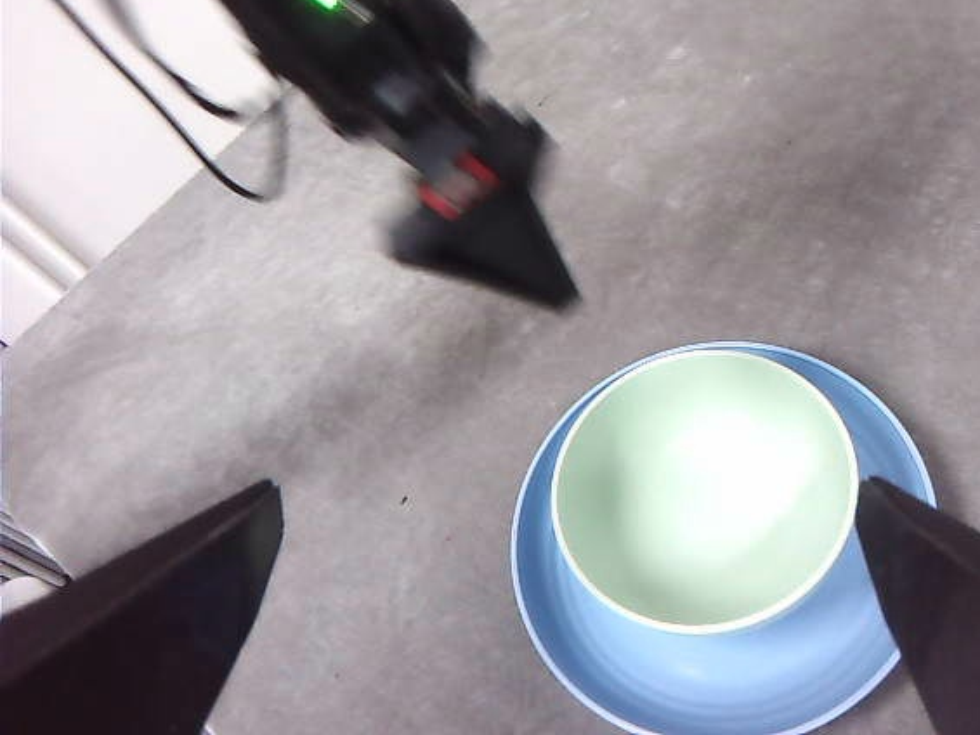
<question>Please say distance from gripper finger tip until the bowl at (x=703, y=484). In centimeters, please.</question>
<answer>29.0</answer>
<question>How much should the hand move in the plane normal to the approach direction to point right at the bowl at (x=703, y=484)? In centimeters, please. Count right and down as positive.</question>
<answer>6.8, 15.2</answer>
